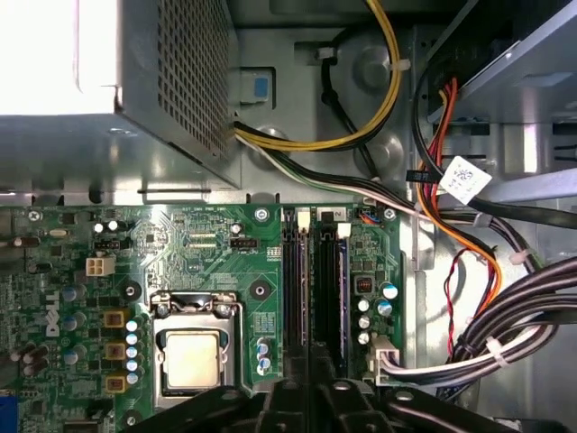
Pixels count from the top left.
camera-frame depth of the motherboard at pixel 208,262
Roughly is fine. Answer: Maybe 0.20 metres.
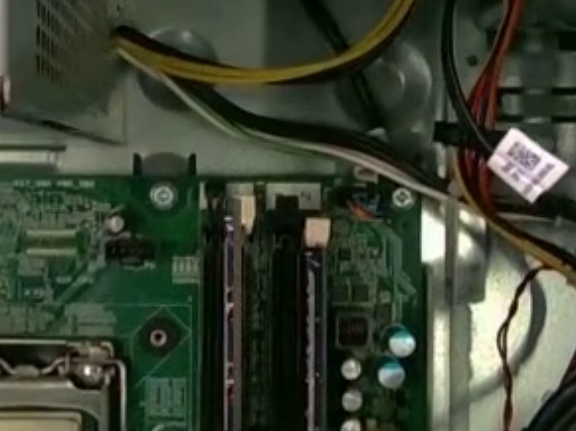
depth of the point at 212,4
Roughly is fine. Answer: Maybe 0.25 metres.
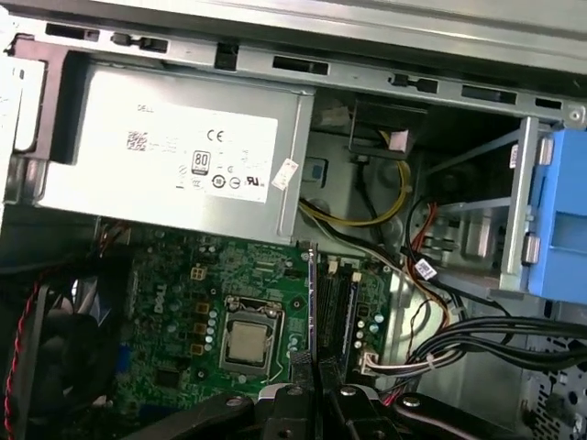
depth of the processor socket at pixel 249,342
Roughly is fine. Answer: Maybe 0.32 metres.
